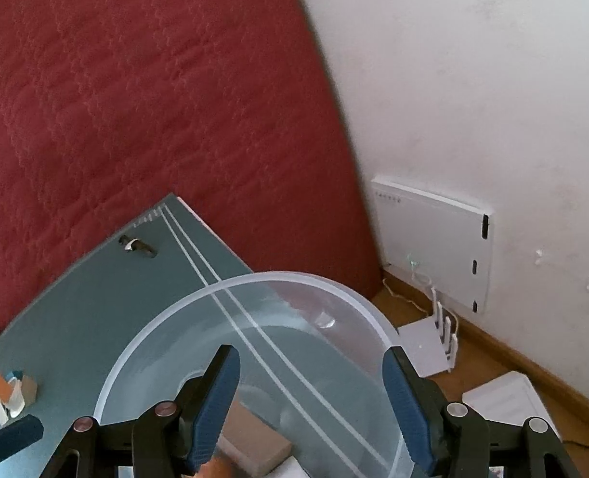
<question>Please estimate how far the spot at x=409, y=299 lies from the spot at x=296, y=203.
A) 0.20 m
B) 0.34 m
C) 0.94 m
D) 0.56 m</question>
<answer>D</answer>
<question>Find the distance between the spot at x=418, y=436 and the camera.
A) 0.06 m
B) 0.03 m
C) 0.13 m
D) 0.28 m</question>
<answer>A</answer>
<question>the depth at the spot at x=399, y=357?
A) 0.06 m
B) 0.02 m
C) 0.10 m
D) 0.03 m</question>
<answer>C</answer>
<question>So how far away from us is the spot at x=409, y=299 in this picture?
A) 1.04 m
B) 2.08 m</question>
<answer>A</answer>
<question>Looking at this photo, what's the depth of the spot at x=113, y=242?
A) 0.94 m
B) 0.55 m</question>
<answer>B</answer>
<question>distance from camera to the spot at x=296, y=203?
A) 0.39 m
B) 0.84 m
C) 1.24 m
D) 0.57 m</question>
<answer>B</answer>
